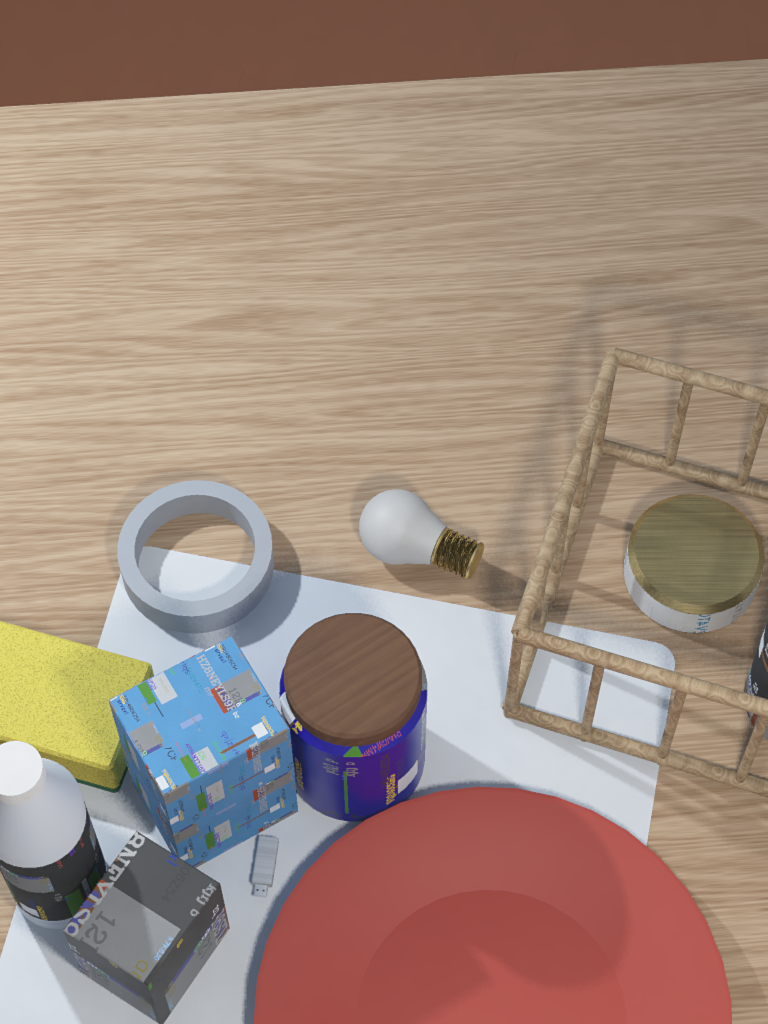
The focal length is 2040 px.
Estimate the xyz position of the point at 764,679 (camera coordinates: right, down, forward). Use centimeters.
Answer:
(22.3, 9.8, 119.1)

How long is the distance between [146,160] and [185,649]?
1.285 feet

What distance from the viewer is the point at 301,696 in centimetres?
111.9

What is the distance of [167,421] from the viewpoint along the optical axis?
135.4cm

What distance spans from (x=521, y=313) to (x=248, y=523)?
0.253 meters

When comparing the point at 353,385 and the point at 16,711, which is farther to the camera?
the point at 353,385

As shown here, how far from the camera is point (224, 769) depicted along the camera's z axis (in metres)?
1.106

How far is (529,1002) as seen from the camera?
1.157 m

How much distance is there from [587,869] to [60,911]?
30.5 centimetres

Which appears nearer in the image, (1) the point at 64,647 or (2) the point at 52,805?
(2) the point at 52,805

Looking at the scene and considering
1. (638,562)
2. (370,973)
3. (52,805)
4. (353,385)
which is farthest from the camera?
(353,385)

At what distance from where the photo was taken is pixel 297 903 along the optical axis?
116.7 cm

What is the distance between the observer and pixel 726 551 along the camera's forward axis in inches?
49.82

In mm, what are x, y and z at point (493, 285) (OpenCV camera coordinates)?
(76, -157, 1408)

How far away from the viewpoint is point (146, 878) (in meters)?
1.115

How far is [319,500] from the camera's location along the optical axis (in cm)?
132.4

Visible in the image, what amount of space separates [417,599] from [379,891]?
0.197 meters
